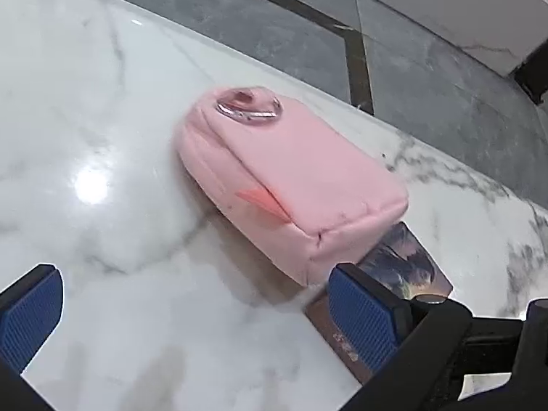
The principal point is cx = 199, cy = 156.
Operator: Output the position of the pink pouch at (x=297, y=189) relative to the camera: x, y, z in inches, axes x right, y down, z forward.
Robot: [1.8, 0.8, 9.5]
